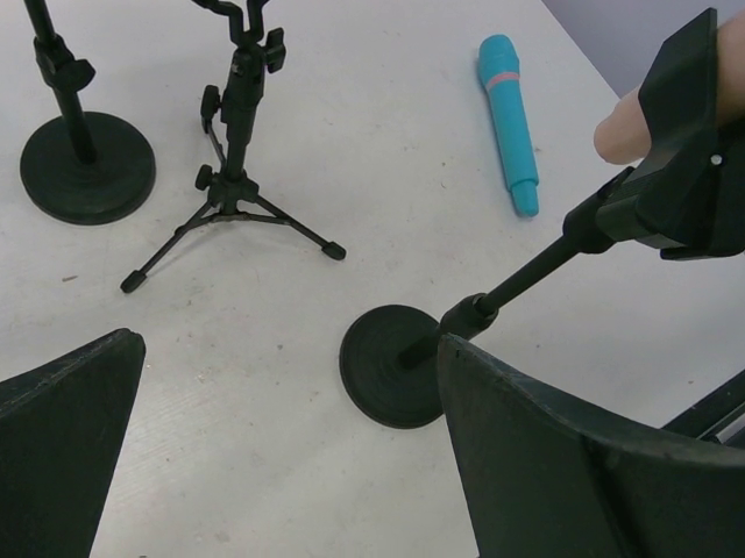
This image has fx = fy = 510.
### Which vertical line of a 3x3 composition grid lies closer to the tripod stand near (257, 58): left or right?
left

### If an object sitting exactly at the photo's centre swapped places with the clip stand near (86, 162), which way would that object move, left or right?
left

